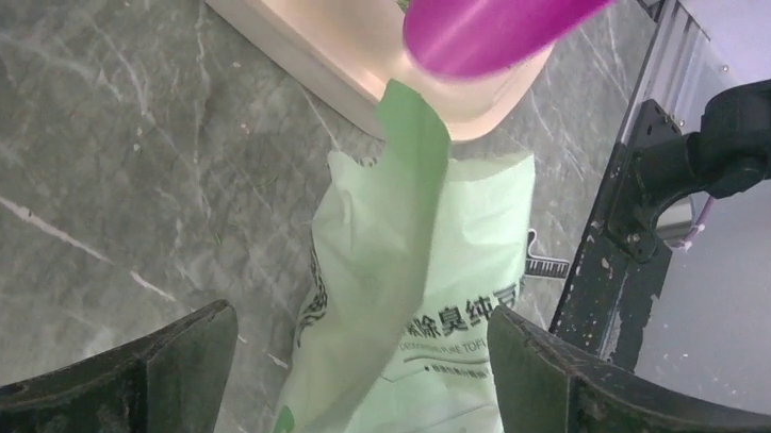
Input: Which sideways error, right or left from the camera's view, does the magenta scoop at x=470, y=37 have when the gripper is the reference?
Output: Right.
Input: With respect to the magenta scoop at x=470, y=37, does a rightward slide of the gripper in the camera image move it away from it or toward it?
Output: Toward it.
